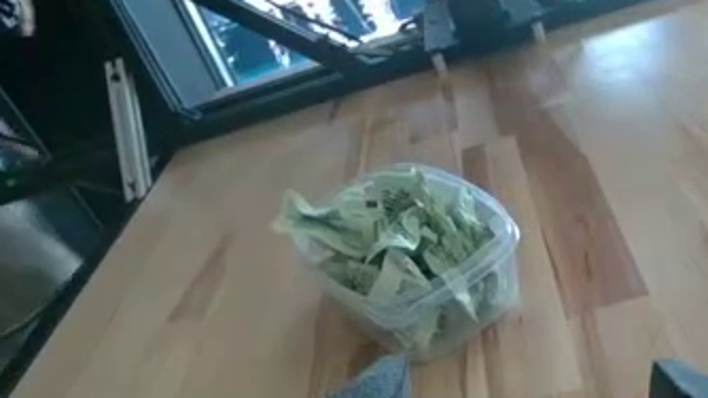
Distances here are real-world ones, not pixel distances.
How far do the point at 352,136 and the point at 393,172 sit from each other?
0.855ft

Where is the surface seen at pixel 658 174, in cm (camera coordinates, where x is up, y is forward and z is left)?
(1.6, 41.0, -19.0)

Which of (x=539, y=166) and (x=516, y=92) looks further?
(x=516, y=92)

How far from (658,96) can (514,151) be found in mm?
118

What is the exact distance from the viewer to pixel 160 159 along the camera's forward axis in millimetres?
769

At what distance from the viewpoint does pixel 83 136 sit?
32.30 inches

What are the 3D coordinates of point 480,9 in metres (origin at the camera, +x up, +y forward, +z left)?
(0.193, 0.709, -0.131)

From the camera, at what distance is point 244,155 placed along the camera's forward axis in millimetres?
707

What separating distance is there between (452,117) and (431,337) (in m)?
0.308

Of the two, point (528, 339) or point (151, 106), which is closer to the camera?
point (528, 339)

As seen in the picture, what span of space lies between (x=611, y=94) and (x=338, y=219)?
0.278 m

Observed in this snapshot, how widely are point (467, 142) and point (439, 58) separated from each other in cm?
20.4

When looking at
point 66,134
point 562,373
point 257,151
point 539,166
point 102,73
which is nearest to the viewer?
point 562,373

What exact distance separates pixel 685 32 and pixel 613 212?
0.280 m

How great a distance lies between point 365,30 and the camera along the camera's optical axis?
781 mm

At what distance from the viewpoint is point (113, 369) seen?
1.487 ft

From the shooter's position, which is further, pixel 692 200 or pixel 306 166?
pixel 306 166

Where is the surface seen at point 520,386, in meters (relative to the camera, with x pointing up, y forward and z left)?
(-0.086, 0.304, -0.077)

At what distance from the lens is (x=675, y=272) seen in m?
0.328

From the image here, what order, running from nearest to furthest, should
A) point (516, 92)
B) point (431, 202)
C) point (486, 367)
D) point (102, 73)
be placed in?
point (486, 367) < point (431, 202) < point (516, 92) < point (102, 73)

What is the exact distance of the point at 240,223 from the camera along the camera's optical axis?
1.891 feet

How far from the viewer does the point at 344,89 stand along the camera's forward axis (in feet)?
2.504

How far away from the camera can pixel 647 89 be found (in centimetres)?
51.2
